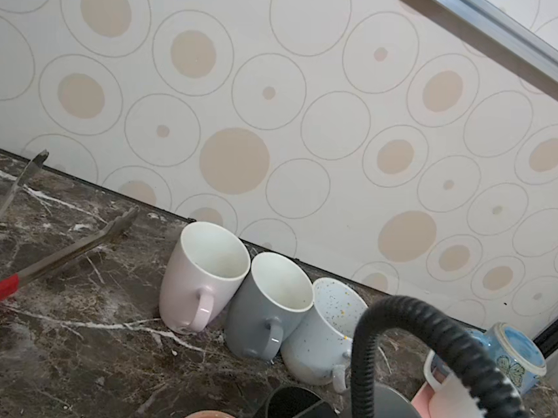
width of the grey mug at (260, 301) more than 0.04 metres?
Yes

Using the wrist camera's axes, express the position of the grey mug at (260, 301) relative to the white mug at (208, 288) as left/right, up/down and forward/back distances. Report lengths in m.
right: 0.052, down: 0.016 and forward: 0.018

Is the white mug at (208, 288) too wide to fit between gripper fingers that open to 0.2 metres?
No

